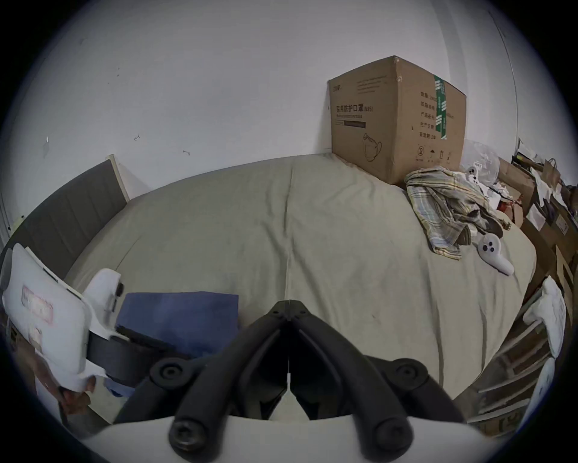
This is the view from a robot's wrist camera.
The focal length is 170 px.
i need the depth for pixel (372, 93) Maybe 48.1cm.
Which sits in front relative to the camera, pixel (385, 203) or pixel (219, 257)? Closer: pixel (219, 257)
If you measured straight from pixel (187, 130) to pixel (219, 257) with a ruler, what would you get? Looks like 92.8cm.
pixel (281, 287) or pixel (182, 190) nearer to camera Closer: pixel (281, 287)
how far away is pixel (187, 130) from the camera in this shot About 78.6cm from the camera.
Estimate depth: pixel (383, 266). Roughly 26.5cm.
In three-dimensional space, how far apart are pixel (372, 93) and pixel (281, 287)? 76.1cm
